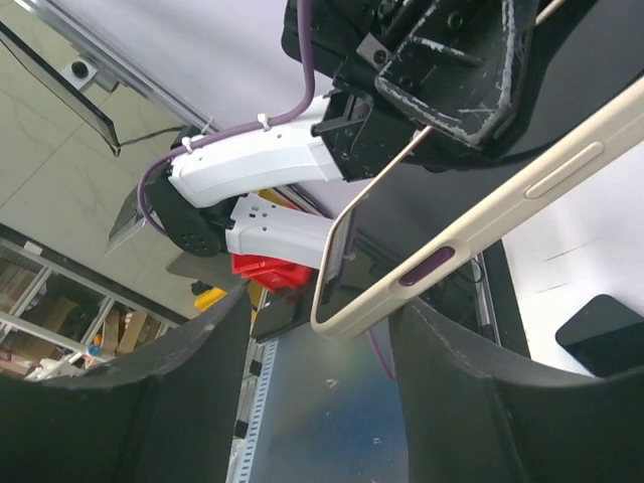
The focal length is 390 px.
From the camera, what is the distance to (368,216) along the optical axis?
159 mm

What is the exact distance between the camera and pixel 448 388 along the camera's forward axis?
0.08 metres

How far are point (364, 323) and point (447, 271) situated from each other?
32 millimetres

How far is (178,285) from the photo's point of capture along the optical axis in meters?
2.58

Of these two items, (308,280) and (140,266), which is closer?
(308,280)

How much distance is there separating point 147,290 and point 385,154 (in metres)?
2.50

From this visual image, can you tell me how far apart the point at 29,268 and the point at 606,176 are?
8.642 ft

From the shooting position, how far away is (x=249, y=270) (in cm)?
83.6

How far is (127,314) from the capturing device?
94.80 inches

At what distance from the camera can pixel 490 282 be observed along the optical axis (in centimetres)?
52.5

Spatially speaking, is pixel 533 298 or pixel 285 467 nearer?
pixel 533 298

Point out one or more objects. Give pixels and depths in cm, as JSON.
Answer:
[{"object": "cased phone", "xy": [483, 216], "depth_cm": 9.6}]

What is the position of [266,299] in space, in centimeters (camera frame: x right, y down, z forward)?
(-13.4, 12.4, 92.7)

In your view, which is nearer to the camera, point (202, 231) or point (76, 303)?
point (202, 231)

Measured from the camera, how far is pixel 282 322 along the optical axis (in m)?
0.81

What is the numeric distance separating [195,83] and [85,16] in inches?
7.14

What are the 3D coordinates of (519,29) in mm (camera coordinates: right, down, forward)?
(61, -67, 120)

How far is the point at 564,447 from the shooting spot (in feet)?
0.16
